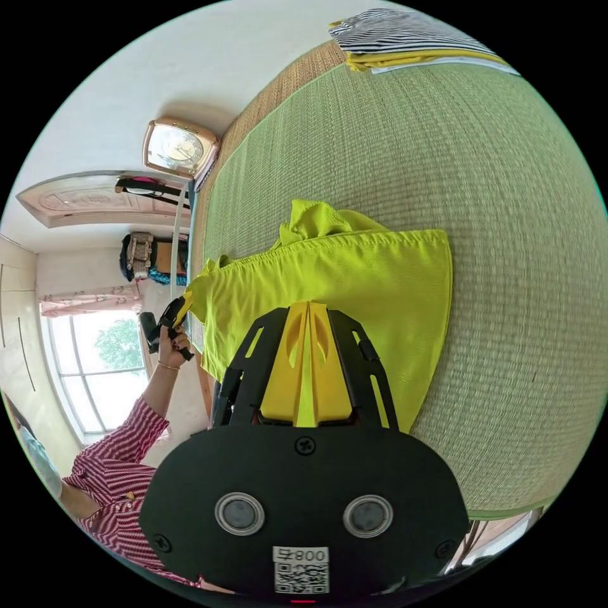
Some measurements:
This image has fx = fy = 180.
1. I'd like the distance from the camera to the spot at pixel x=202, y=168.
59.2 centimeters
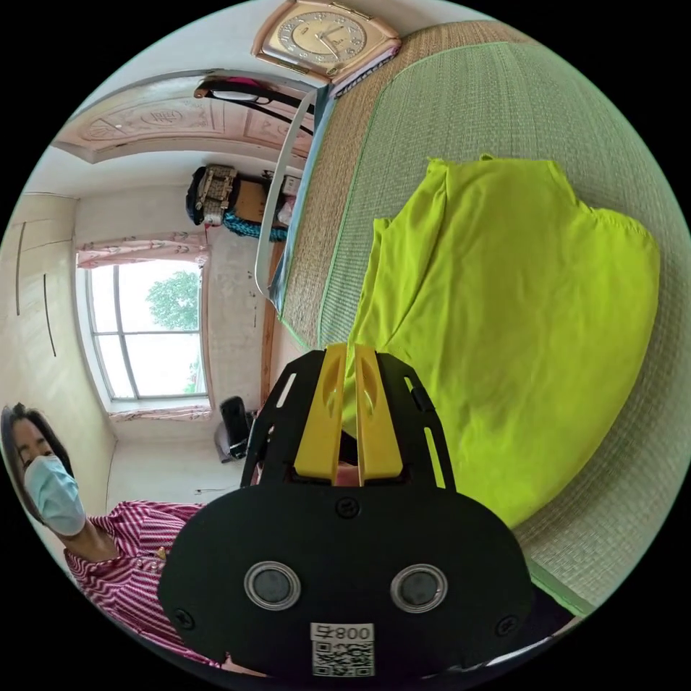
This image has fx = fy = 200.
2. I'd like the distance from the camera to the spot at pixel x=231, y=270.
212.5 centimeters
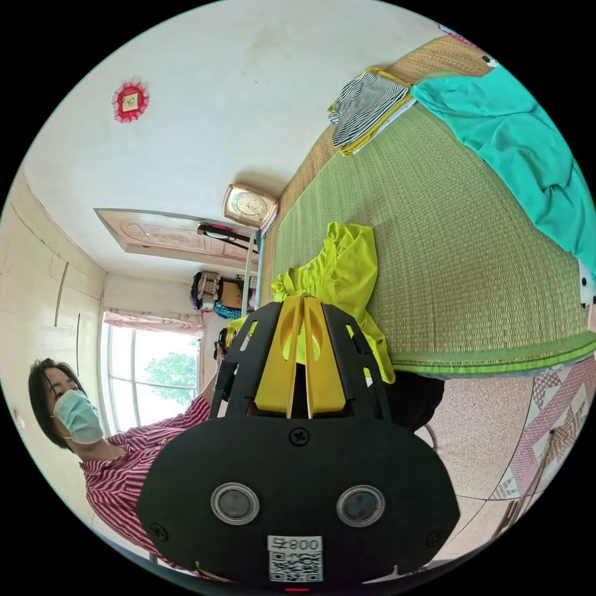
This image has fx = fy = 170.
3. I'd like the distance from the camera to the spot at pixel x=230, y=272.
231.3 centimeters
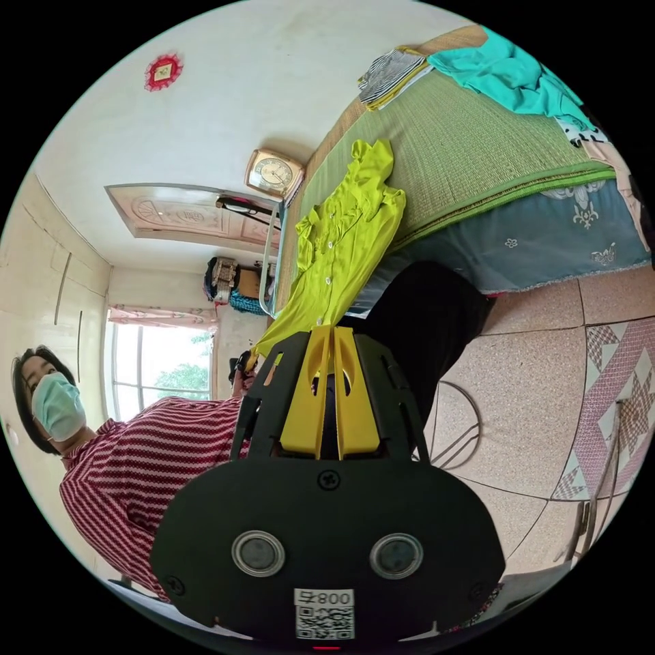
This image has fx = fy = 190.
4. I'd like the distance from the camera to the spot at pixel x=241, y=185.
106.0 centimeters
